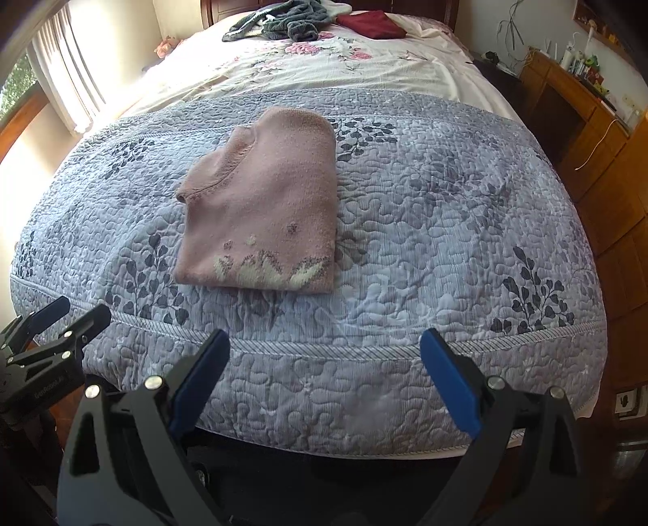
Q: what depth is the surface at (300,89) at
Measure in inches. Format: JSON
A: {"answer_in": 23}
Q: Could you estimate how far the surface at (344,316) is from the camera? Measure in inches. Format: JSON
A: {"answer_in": 12}
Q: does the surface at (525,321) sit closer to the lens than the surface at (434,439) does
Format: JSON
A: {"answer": false}
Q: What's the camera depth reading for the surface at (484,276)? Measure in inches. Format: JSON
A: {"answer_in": 12}
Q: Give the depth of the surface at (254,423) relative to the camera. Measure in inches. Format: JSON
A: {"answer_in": 10}
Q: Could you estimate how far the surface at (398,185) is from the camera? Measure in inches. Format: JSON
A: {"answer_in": 15}
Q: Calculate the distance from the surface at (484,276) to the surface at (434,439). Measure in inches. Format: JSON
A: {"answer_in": 9}
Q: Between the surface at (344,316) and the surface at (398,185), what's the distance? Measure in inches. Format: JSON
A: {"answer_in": 9}
